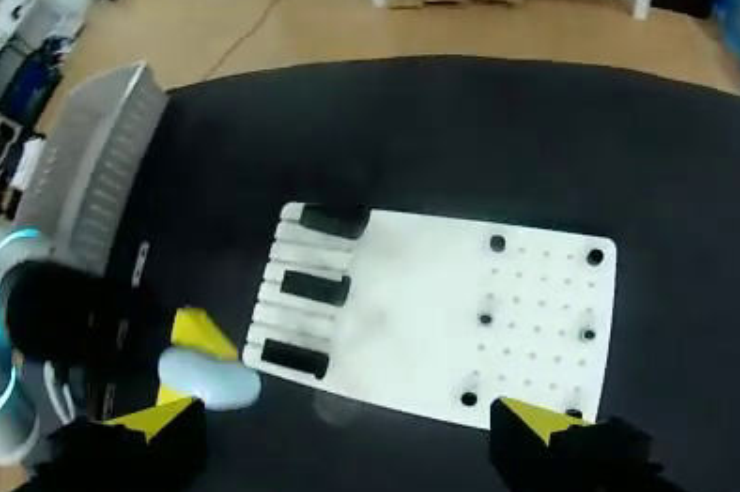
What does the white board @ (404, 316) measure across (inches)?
6.2 inches wide.
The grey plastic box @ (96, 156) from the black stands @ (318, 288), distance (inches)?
My estimate is 13.9 inches.
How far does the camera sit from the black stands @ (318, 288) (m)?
Somewhere near 0.315 meters.
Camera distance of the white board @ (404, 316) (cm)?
I'd say 30.8 centimeters.
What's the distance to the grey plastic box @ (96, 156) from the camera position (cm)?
It's 41.0 centimeters away.
